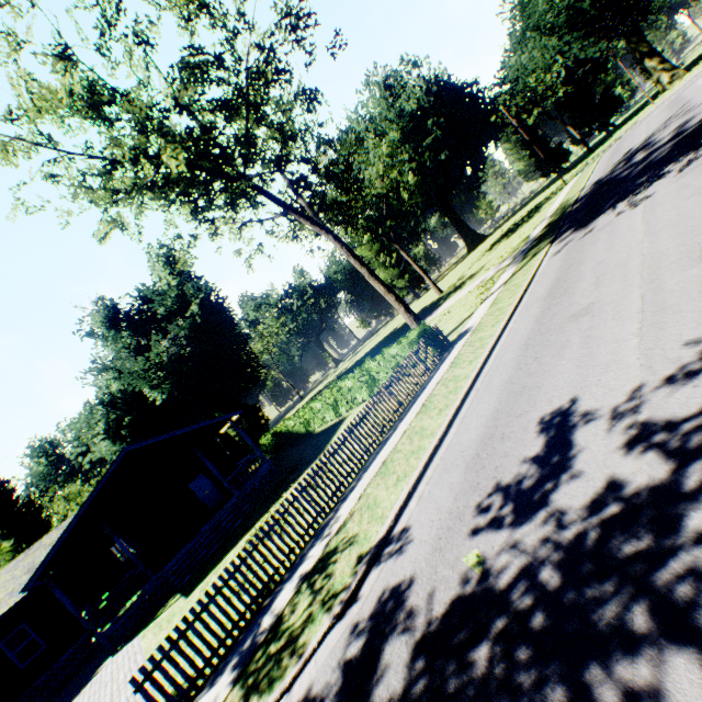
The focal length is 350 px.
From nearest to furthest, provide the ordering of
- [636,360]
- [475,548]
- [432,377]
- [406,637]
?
[406,637] < [475,548] < [636,360] < [432,377]

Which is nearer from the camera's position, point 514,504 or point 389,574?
point 514,504

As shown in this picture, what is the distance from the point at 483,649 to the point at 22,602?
23761 mm

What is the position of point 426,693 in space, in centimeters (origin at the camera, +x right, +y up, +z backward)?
(81, -371, -379)

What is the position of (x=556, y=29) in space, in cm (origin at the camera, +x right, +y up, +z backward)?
(2704, 4233, -4616)

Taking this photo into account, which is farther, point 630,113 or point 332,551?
point 630,113

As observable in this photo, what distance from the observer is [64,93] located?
1261cm

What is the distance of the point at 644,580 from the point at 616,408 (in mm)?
2721

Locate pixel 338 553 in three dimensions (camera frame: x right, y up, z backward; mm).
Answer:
(-273, -4385, -7605)

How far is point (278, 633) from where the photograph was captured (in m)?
6.72

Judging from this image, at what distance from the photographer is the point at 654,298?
23.0ft

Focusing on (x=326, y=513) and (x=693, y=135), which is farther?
(x=693, y=135)

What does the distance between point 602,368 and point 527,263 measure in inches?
572

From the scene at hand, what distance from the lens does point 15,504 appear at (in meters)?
46.3

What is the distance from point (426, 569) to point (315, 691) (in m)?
2.24

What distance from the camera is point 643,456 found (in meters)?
4.25

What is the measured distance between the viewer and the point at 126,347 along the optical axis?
35344mm

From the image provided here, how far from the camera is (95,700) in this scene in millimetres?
11602

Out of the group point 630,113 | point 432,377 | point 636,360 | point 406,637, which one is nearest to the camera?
point 406,637

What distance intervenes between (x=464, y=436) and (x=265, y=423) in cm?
4432

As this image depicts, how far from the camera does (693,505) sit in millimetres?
3414

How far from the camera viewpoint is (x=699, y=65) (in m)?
45.8

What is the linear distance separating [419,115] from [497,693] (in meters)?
71.2
